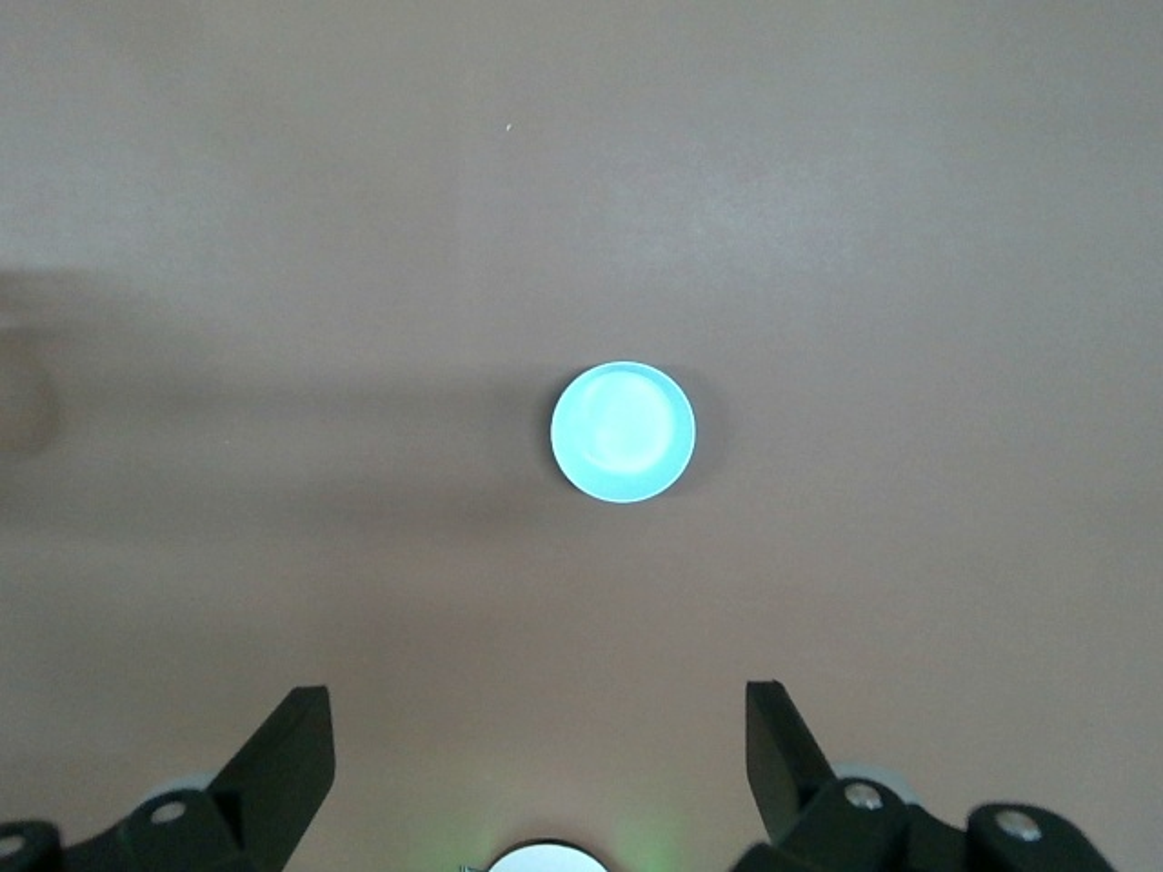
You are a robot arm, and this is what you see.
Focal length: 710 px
The real-world width of the blue bowl at pixel [620, 433] is close to 0.13 m.
The blue bowl at pixel [620, 433] has a depth from the camera of 0.62 m.
The Euclidean distance from the blue bowl at pixel [620, 433] to the counter at pixel [909, 218] measures 0.30 m.
